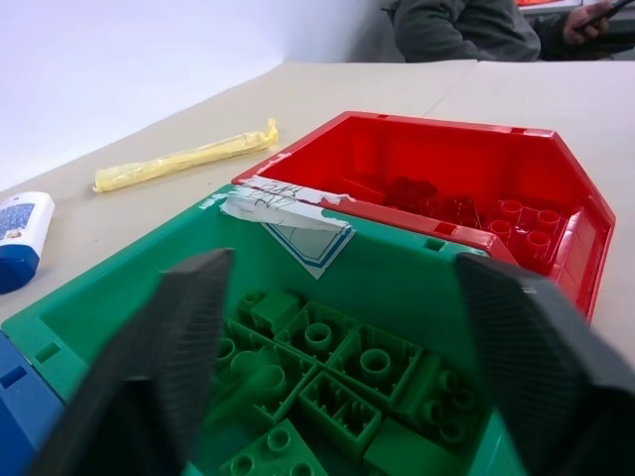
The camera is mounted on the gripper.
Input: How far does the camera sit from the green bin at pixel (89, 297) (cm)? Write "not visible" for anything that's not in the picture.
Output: 17.4
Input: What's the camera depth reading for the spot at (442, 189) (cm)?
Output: 26.9
